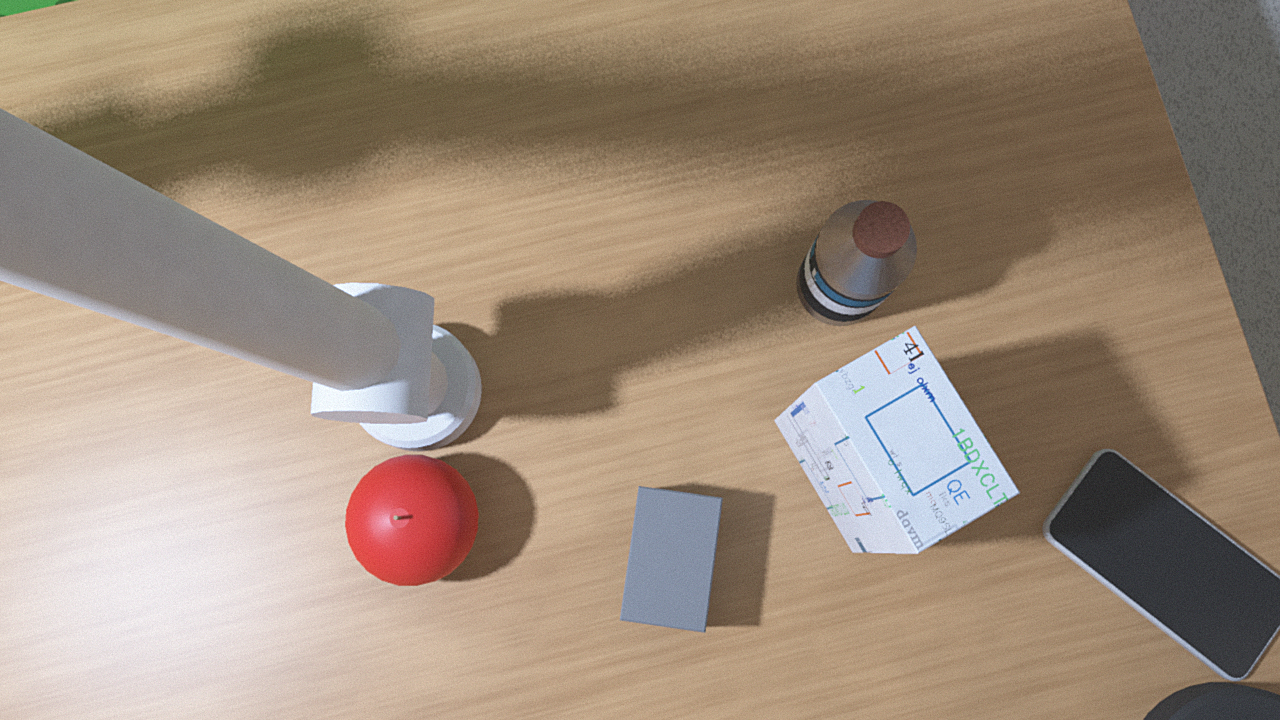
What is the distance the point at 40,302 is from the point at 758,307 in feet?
1.605

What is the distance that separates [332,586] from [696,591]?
0.239m

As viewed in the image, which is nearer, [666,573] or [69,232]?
[69,232]

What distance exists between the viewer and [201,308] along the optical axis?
400mm

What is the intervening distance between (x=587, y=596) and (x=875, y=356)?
0.859 feet

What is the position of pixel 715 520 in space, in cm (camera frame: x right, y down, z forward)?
(4.6, 9.9, 65.9)

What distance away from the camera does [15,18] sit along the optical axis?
0.767 metres

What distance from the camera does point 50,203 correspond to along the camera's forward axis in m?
0.315

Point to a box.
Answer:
[895, 450]

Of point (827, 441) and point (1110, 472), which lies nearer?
point (827, 441)

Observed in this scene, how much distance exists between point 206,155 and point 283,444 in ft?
0.697

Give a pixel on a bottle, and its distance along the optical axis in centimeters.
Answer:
(856, 262), 62.4 centimeters

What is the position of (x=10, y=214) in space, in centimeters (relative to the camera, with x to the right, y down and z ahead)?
(-17.8, -4.1, 30.4)

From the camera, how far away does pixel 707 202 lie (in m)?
0.745

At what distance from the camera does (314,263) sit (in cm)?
73.7

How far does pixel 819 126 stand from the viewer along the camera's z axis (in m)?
0.755

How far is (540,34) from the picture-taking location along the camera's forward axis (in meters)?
0.766

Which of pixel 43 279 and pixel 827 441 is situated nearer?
pixel 43 279

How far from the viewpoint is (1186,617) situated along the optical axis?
0.690 meters
